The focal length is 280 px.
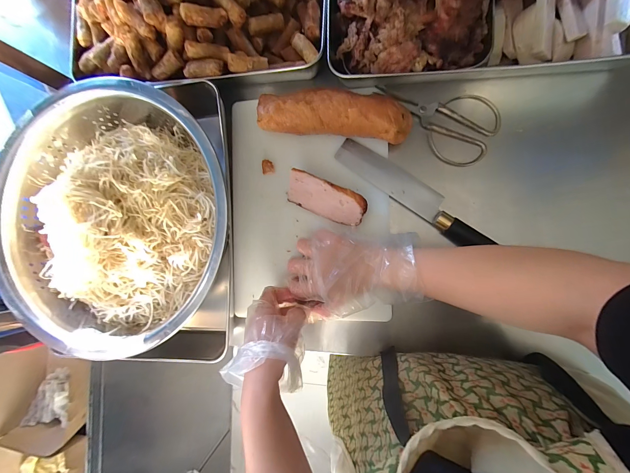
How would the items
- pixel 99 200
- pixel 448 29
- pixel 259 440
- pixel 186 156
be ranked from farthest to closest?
pixel 186 156 > pixel 99 200 > pixel 448 29 > pixel 259 440

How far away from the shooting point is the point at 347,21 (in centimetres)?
37.9

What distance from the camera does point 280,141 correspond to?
447 mm

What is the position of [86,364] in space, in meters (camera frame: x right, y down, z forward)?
(-0.405, 0.226, 0.495)

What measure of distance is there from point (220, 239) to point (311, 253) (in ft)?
0.386

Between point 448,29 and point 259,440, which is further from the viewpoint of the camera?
point 448,29

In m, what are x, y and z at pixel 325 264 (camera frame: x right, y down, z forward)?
(0.014, 0.037, 0.366)

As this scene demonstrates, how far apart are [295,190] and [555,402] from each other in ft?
1.239

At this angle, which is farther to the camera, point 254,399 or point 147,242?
point 147,242

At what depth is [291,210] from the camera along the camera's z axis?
1.464 feet

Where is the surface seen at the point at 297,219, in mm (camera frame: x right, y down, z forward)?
(-28, -27, 440)

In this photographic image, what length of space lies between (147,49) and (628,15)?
61.6 centimetres

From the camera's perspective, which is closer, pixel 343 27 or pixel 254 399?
pixel 254 399

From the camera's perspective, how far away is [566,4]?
357 millimetres

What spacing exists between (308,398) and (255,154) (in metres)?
1.120

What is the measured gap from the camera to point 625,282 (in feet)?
0.633

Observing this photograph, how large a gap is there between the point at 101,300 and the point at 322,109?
408 millimetres

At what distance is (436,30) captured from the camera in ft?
1.096

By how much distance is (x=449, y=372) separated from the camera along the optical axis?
1.074ft

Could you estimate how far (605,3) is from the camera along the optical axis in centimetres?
34.4

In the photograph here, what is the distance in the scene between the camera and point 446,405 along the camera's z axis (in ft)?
0.888

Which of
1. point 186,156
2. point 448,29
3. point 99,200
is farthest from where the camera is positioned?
point 186,156

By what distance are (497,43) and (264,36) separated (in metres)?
0.334
